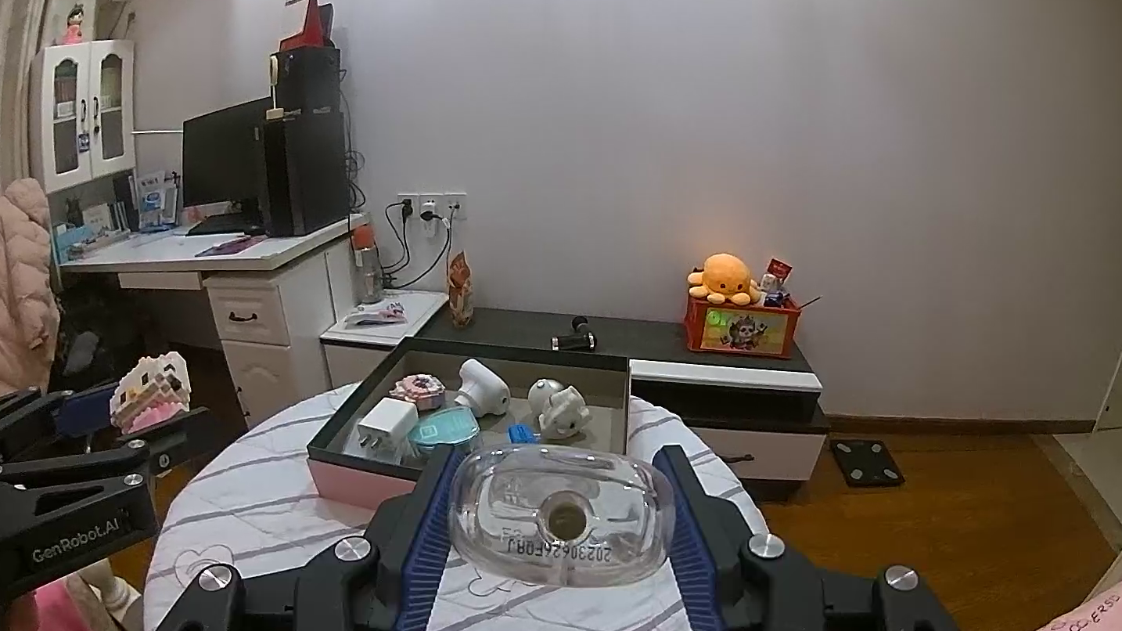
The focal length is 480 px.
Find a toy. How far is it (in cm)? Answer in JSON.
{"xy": [722, 279], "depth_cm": 130.3}
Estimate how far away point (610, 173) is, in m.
1.425
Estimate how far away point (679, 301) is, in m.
1.558
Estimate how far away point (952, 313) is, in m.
1.400
